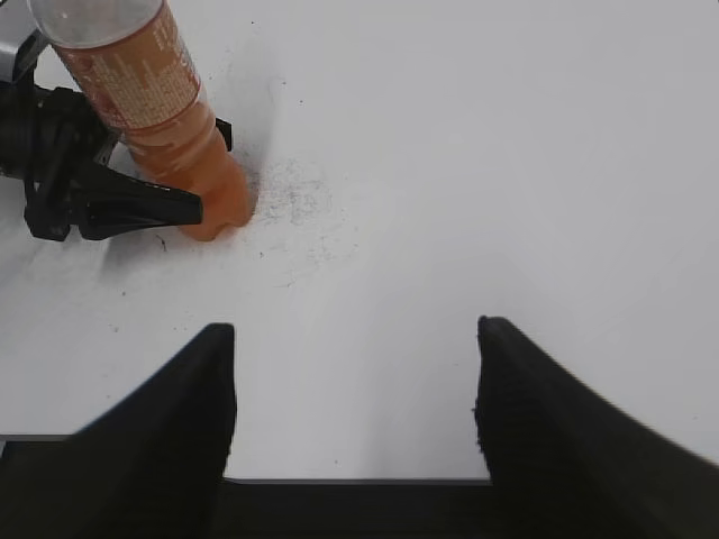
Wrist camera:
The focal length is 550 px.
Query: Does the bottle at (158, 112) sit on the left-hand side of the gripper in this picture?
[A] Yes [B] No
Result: [A]
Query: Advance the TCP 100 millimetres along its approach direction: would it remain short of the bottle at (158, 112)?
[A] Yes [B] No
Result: [A]
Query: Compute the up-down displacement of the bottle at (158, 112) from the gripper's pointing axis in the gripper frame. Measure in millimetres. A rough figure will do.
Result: Up by 17 millimetres.
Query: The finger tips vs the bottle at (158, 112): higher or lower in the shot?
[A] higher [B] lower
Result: [B]
